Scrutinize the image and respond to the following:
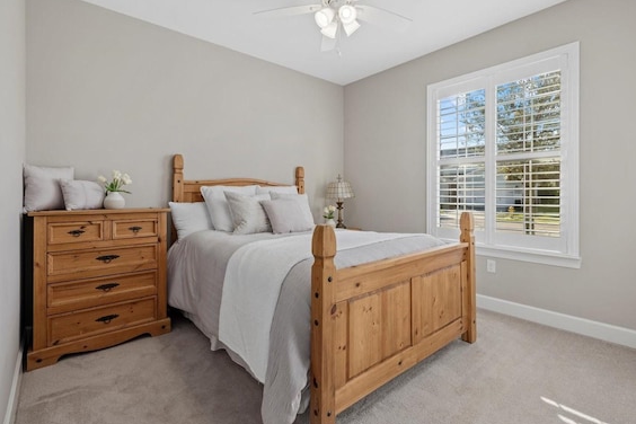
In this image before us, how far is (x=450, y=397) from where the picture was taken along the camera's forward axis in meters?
1.81

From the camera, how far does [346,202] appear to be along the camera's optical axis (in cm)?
464

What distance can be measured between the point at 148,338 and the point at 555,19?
414 cm

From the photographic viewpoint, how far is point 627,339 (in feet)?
7.83

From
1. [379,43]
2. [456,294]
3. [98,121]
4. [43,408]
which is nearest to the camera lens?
[43,408]

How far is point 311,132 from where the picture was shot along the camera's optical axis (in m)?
4.30

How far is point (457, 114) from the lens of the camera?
337 centimetres

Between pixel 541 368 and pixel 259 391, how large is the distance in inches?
69.6

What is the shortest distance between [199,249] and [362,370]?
149 centimetres

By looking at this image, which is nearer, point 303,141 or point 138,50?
point 138,50

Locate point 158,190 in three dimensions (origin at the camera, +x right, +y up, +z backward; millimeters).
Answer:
(-1502, 211, -3100)

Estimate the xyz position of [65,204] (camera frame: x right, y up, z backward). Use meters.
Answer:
(-1.81, 0.06, -2.38)

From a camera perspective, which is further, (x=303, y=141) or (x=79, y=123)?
(x=303, y=141)

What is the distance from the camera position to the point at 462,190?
131 inches

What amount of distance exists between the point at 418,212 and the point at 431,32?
1850mm

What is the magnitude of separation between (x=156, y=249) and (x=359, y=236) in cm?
158

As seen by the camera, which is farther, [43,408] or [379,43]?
[379,43]

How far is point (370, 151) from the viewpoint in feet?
14.0

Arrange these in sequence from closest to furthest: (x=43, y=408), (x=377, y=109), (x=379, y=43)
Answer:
(x=43, y=408), (x=379, y=43), (x=377, y=109)

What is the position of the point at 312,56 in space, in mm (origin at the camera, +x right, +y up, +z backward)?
(-58, 1765, -3670)

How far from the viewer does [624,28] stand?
2324 millimetres

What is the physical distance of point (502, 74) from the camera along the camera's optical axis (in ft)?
9.80

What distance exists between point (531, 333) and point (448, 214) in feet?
4.31
